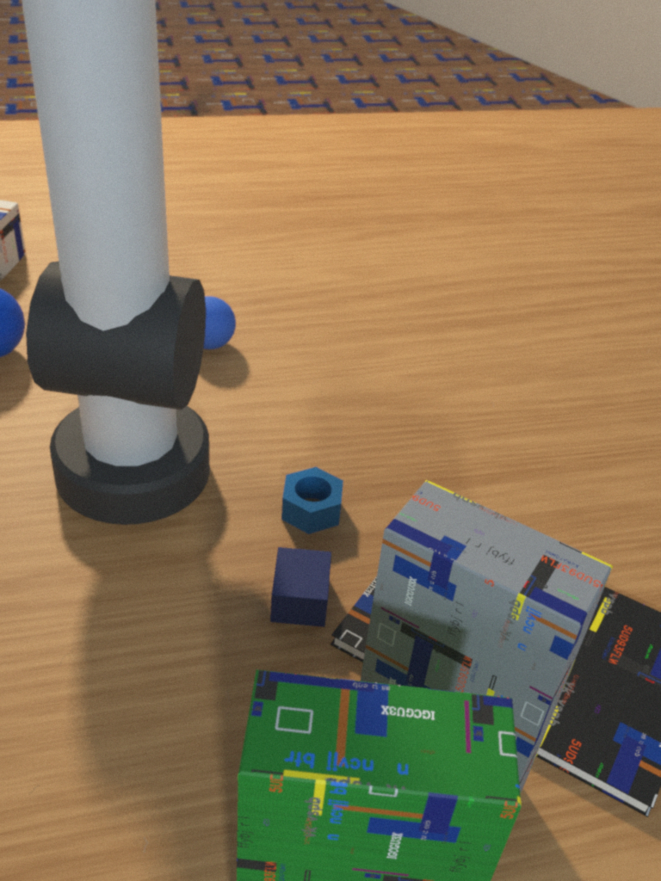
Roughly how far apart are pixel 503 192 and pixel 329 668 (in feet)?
2.218

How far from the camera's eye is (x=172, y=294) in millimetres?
523

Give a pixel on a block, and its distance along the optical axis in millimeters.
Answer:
(300,587), 532 millimeters

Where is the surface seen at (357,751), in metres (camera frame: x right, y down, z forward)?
(0.009, 0.099, 0.291)

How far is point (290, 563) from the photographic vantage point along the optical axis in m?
0.546

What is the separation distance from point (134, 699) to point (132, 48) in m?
0.331

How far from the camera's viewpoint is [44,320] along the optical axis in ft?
1.704

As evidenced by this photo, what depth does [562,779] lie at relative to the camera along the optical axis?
47.8 cm

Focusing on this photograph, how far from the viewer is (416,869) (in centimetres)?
31.3

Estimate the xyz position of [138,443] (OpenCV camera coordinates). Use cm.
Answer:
(-12.1, 0.2, 57.5)

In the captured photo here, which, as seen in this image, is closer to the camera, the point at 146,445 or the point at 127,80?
the point at 127,80

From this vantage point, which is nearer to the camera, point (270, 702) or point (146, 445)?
point (270, 702)

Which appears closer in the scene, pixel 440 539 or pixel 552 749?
pixel 440 539

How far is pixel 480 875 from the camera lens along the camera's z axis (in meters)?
0.312

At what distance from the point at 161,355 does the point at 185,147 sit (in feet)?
2.015

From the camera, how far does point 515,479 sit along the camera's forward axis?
25.81 inches

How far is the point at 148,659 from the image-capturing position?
51.6cm

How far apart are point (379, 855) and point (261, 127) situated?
0.965 metres
